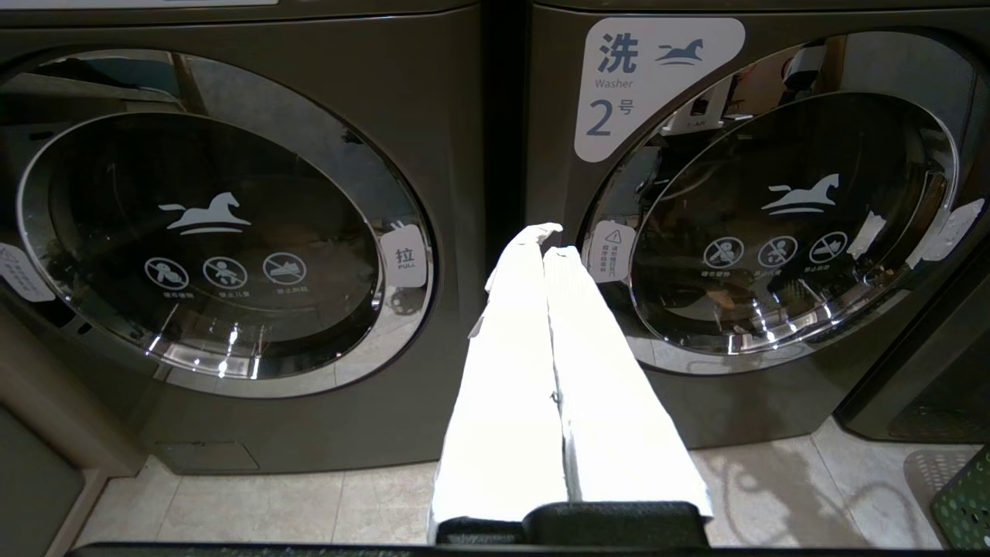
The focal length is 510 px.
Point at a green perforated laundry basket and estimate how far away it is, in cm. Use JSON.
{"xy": [960, 504], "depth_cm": 90.2}
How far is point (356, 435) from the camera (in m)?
0.99
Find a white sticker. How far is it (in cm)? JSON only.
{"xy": [651, 55], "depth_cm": 48.6}
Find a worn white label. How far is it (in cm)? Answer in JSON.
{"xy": [404, 250], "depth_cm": 66.7}
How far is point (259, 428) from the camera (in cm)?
95.1
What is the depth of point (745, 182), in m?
0.61
